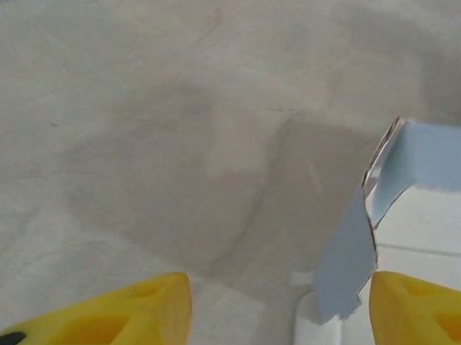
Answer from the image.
How far must the arm move sideways so the gripper is aligned with the cardboard @ <438, 157>? Answer: From here, 2.4 in right.
Under 1.2 in from my fingertips to the box @ <428, 186>? Answer: No
Forward distance along the tool axis, fingertips to the cardboard @ <438, 157>? Answer: I'd say 2.3 in.
